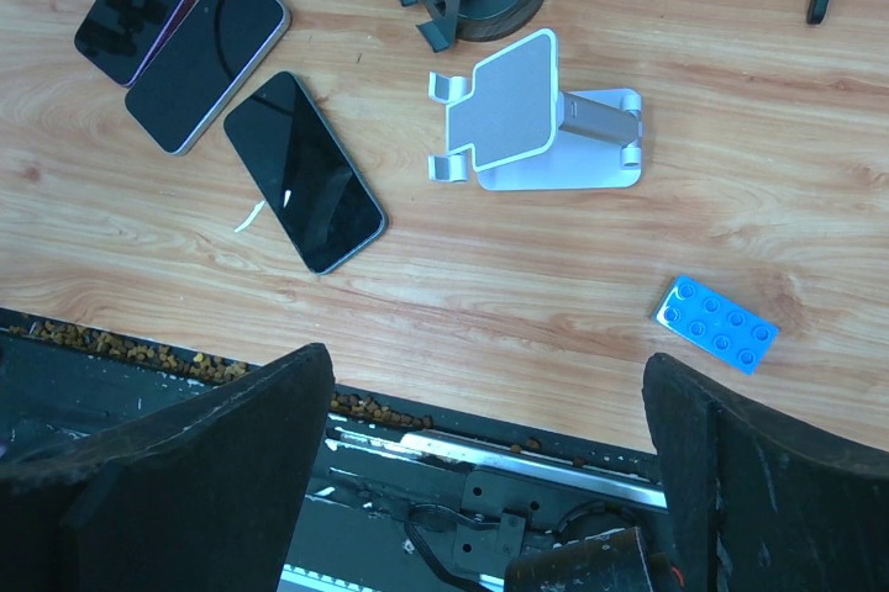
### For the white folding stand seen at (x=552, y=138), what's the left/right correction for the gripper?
For the white folding stand: 0.029 m right.

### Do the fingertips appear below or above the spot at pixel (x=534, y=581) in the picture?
In the picture, the fingertips are above the spot at pixel (x=534, y=581).

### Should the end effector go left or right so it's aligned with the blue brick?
Looks like right.

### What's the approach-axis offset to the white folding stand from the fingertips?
0.149 m ahead.

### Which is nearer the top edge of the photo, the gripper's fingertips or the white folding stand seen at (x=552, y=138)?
The white folding stand seen at (x=552, y=138) is nearer the top of the photo than the gripper's fingertips.

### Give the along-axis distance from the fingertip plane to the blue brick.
0.095 m forward.

